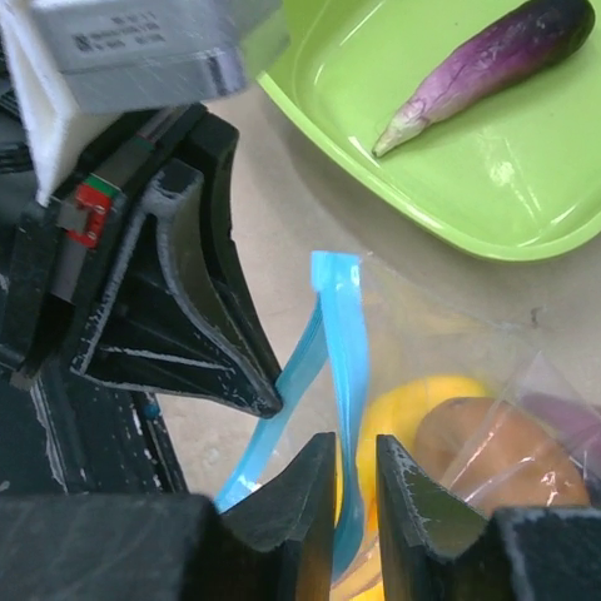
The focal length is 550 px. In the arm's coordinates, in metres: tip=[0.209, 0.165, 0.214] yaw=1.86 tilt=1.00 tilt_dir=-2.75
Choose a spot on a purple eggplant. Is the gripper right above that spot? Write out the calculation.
Purple eggplant: pixel (536, 36)
Going straight down, the gripper lands at: (407, 446)
Offset right in the image ≈ 0.095 m
Offset up in the image ≈ 0.260 m
Image right, in the arm's axes = (cos(yaw), sin(yaw)) = (cos(1.86), sin(1.86)) = (-0.285, 0.958)
Image up, in the arm's axes = (-sin(yaw), cos(yaw)) = (-0.958, -0.285)
Move = offset right × image right + offset up × image up = 0.095 × (-0.285, 0.958) + 0.260 × (-0.958, -0.285) = (-0.276, 0.017) m
New position = tip + move = (0.209, 0.165) + (-0.276, 0.017) = (-0.067, 0.182) m
Distance to move = √((-0.276)² + 0.017²) = 0.277 m
Lined up (within 0.02 m)? 0.277 ≥ 0.02, so no
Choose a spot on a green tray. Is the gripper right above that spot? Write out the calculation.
Green tray: pixel (525, 172)
Going straight down, the gripper lands at: (407, 446)
Offset right in the image ≈ 0.086 m
Offset up in the image ≈ 0.182 m
Image right, in the arm's axes = (cos(yaw), sin(yaw)) = (cos(1.86), sin(1.86)) = (-0.285, 0.958)
Image up, in the arm's axes = (-sin(yaw), cos(yaw)) = (-0.958, -0.285)
Move = offset right × image right + offset up × image up = 0.086 × (-0.285, 0.958) + 0.182 × (-0.958, -0.285) = (-0.199, 0.031) m
New position = tip + move = (0.209, 0.165) + (-0.199, 0.031) = (0.010, 0.196) m
Distance to move = √((-0.199)² + 0.031²) = 0.201 m
Lined up (within 0.02 m)? 0.201 ≥ 0.02, so no
